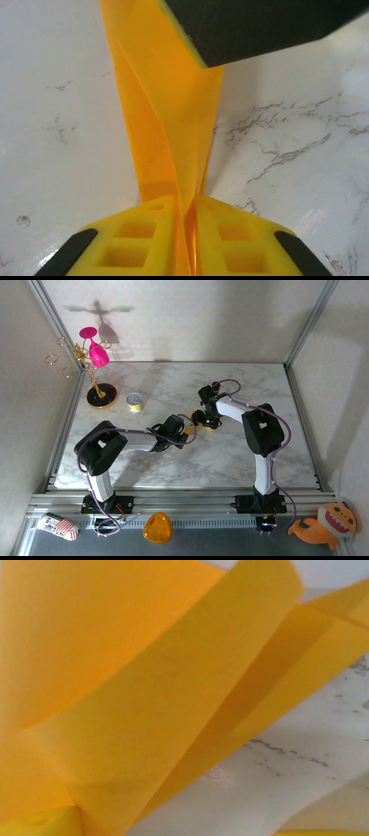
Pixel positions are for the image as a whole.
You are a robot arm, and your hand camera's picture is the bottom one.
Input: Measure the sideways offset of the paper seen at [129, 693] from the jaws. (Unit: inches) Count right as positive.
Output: -0.5
